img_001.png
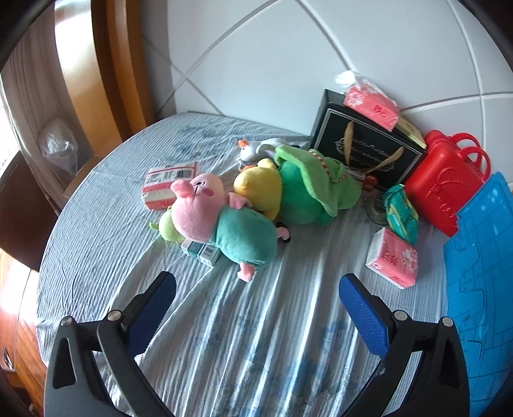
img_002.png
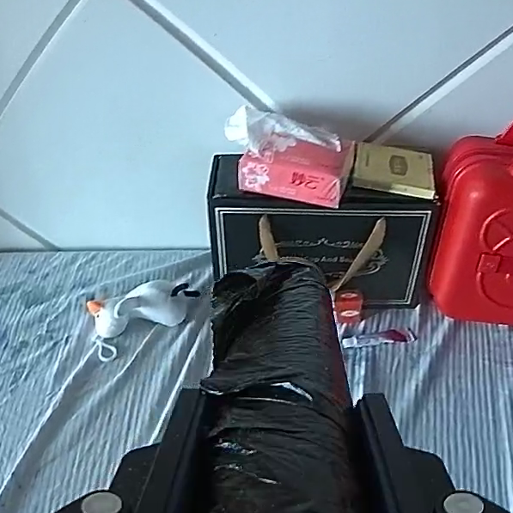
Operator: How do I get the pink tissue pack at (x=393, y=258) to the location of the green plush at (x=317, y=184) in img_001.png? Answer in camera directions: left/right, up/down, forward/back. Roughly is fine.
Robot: left: 7 in, then up: 5 in, then back: 0 in
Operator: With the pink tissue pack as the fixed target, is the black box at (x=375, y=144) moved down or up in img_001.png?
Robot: down
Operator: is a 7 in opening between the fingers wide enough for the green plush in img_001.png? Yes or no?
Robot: yes
